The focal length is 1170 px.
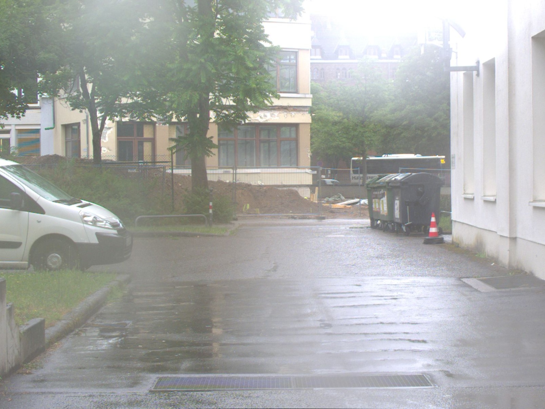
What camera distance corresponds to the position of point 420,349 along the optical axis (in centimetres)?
1051

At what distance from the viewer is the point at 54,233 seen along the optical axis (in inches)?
673

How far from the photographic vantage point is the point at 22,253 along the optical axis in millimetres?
17152

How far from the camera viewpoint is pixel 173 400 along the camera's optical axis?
830cm

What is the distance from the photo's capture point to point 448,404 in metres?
7.99

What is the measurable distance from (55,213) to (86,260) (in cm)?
81

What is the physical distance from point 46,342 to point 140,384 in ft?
5.44

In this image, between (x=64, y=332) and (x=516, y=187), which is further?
(x=516, y=187)

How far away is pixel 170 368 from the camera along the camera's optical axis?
9651mm

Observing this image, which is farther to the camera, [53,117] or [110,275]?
[53,117]

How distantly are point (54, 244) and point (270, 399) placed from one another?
9490mm

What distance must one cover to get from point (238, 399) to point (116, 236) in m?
9.19

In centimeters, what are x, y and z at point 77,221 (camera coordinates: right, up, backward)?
(-286, -25, -1712)

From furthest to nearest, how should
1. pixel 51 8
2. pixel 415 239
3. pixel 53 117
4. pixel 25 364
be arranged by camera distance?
pixel 53 117 > pixel 51 8 > pixel 415 239 > pixel 25 364

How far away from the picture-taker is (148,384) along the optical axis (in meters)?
8.91

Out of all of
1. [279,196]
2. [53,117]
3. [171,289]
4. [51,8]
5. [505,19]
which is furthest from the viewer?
[53,117]

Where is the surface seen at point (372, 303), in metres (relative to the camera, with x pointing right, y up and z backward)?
(1.20, -1.18, -14.01)

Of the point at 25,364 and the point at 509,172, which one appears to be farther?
the point at 509,172

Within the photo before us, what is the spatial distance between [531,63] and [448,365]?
26.8 ft

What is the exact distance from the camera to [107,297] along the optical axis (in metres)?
14.1

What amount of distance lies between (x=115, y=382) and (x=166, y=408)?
112 centimetres

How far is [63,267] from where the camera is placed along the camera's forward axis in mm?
17142

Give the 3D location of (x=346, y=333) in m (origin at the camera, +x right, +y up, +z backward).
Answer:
(0.75, -1.28, -11.70)
